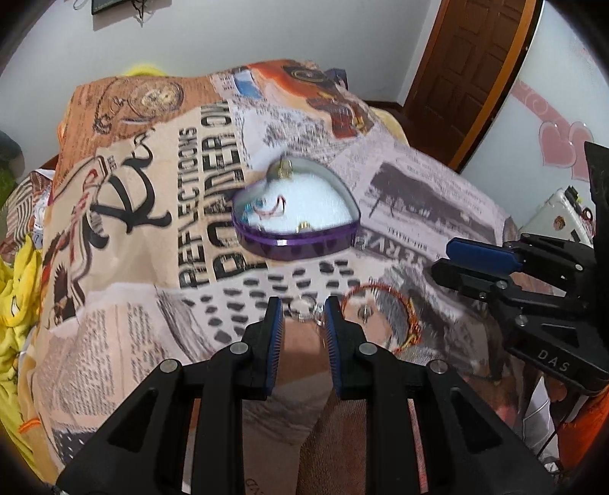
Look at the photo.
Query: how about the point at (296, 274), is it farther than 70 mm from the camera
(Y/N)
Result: Y.
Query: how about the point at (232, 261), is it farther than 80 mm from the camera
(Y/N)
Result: Y.
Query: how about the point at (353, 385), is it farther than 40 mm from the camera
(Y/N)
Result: Y.
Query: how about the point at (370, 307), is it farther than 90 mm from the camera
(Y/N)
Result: Y.
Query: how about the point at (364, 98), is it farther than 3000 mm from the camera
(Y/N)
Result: N.
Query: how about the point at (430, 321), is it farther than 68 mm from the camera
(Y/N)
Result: Y.
